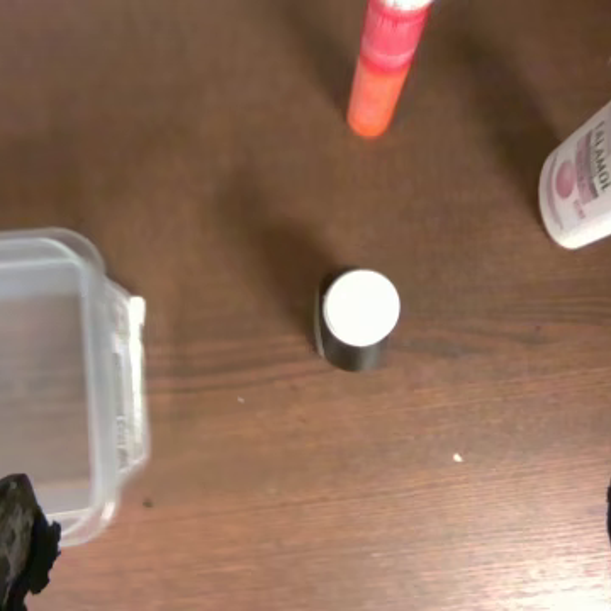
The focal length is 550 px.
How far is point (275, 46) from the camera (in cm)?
35.1
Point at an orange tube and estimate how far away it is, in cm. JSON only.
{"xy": [394, 26], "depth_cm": 24.2}
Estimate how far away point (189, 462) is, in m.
0.322
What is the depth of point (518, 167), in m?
0.342
